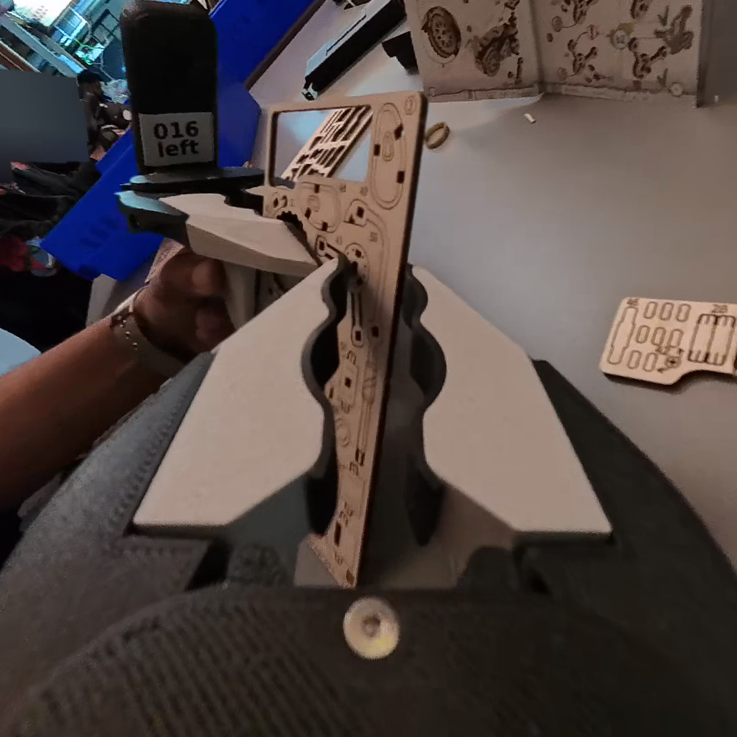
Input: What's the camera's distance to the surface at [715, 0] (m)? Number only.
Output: 0.185
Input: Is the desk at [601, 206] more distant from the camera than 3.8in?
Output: Yes
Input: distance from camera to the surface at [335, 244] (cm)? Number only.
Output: 15.1
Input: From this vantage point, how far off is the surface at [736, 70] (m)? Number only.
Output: 0.164
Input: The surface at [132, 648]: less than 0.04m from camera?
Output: No
